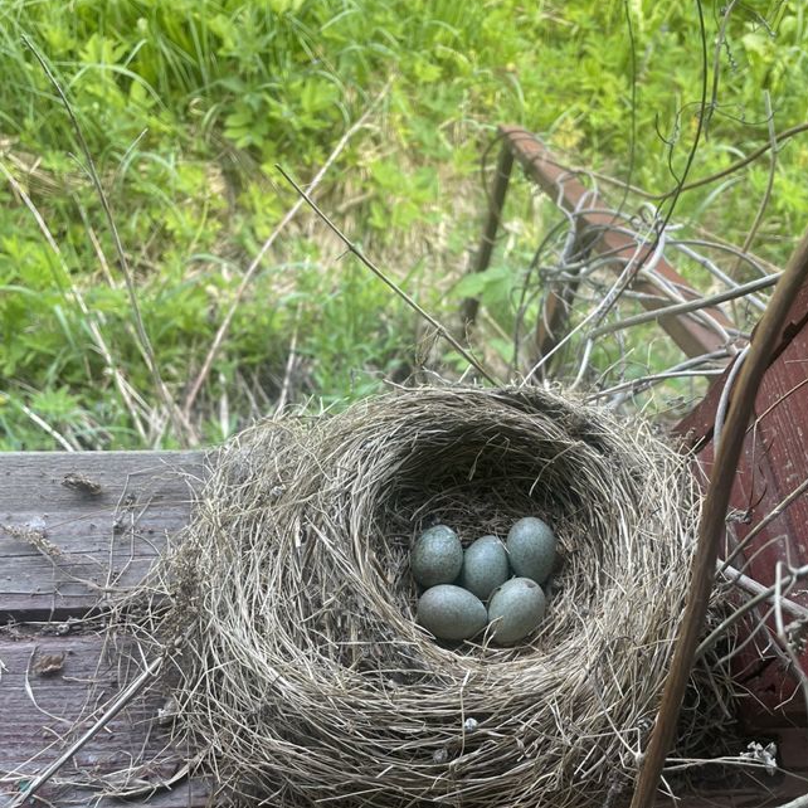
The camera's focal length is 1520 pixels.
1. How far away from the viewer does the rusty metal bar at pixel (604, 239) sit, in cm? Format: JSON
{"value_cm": 125.1}
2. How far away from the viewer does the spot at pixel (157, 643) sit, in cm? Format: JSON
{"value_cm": 90.4}
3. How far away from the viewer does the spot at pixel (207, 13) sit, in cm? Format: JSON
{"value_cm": 153.5}
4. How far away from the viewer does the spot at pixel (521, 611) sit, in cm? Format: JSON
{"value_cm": 99.7}
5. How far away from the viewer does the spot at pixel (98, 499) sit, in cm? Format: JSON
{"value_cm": 98.9}
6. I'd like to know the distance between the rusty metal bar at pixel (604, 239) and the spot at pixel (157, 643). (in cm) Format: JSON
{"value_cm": 53.5}
